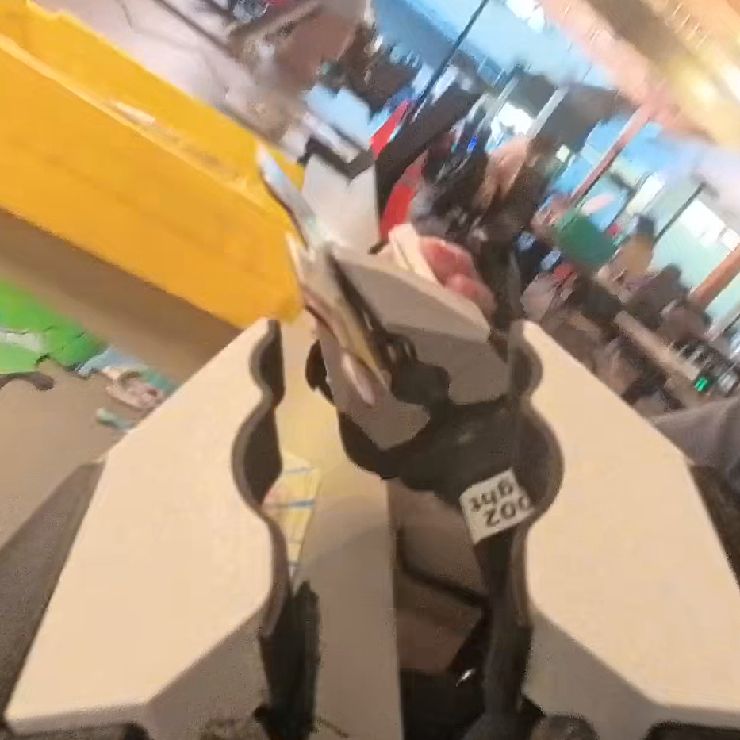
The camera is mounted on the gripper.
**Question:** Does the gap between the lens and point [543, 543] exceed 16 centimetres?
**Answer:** no

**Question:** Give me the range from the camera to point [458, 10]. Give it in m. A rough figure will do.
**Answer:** Looks like 5.06 metres.

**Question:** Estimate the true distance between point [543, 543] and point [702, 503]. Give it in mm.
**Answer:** Looks like 24 millimetres.

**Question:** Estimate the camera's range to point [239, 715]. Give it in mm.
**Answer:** The depth is 69 millimetres.

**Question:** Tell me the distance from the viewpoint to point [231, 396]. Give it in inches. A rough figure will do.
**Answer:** I'd say 4 inches.

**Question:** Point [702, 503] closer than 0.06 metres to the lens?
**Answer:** no

